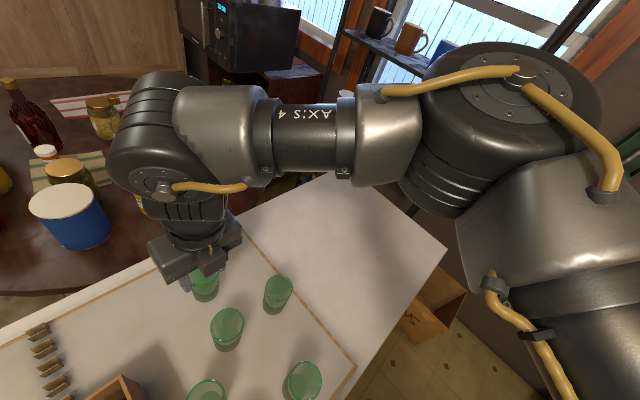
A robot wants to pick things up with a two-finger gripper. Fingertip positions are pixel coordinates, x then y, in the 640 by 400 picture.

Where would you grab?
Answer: [[11, 364], [75, 335]]

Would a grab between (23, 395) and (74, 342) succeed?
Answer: Yes

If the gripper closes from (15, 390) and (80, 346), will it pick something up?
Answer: Yes

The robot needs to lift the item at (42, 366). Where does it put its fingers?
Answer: [[27, 392], [72, 344]]

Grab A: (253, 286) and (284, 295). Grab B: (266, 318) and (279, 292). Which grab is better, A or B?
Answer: B

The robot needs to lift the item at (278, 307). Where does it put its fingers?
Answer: [[258, 294], [289, 313]]

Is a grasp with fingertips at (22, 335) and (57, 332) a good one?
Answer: Yes

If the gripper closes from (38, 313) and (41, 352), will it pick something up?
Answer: No

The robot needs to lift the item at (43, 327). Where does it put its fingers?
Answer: [[23, 334], [56, 331]]

